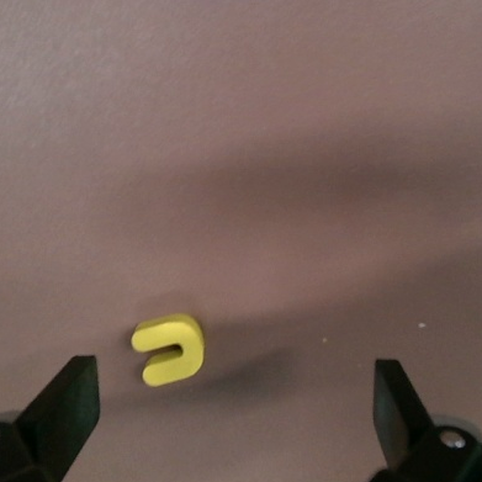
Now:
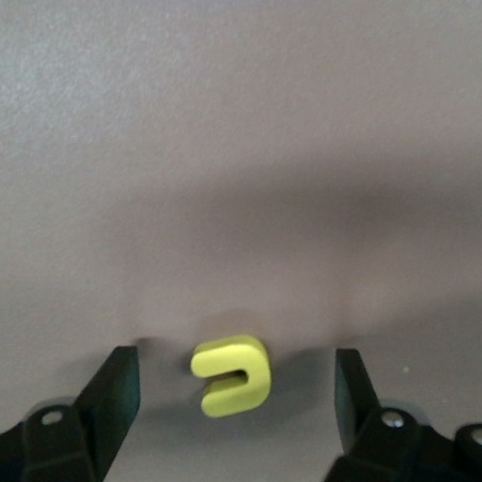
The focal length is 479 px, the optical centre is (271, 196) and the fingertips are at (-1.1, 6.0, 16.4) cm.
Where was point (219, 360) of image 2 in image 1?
[157, 337]
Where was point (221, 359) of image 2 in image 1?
[159, 335]
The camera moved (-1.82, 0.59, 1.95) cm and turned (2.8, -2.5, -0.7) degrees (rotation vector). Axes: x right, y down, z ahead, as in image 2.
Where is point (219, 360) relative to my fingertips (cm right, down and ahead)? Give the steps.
Same point in image 1: (157, 337)
Lens distortion: small
With the camera's turn undone = (157, 337) rotated by (-2.8, 2.5, 0.7) degrees = (175, 360)
Shift in x = 175 - 219 = -44 px
Pixels from centre = 175 - 271 = -96 px
Depth = (focal length · move right - pixels from centre · move ahead) / shift = (479 · (-1.82) - (-96) · 1.95) / (-44) = (-871.78 - (-187.2)) / (-44) = -684.58 / (-44) = 15.6 cm
Right of the camera = (x - centre x) · depth / focal length = (219 - 271) · 15.6 / 479 = -1.7 cm
Down from the camera = (y - centre y) · depth / focal length = (360 - 196) · 15.6 / 479 = 5.3 cm
Offset = (right, down, depth) - fingertips = (-1.7, 5.3, 15.6) - (-1.1, 6.0, 16.4) = (-0.6, -0.7, -0.8) cm
Between the fingers? yes
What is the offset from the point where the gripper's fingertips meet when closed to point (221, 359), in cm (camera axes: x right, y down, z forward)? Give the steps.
Same point in image 1: (159, 335)
Lens distortion: small
With the camera's turn undone = (159, 335) rotated by (-2.8, 2.5, 0.7) degrees = (177, 358)
Shift in x = 177 - 221 = -44 px
Pixels from centre = 177 - 271 = -94 px
Depth = (focal length · move right - pixels from centre · move ahead) / shift = (479 · (-1.82) - (-94) · 1.95) / (-44) = (-871.78 - (-183.3)) / (-44) = -688.48 / (-44) = 15.6 cm
Right of the camera = (x - centre x) · depth / focal length = (221 - 271) · 15.6 / 479 = -1.6 cm
Down from the camera = (y - centre y) · depth / focal length = (359 - 196) · 15.6 / 479 = 5.3 cm
Offset = (right, down, depth) - fingertips = (-1.6, 5.3, 15.6) - (-1.1, 6.0, 16.4) = (-0.5, -0.7, -0.8) cm
Between the fingers? yes
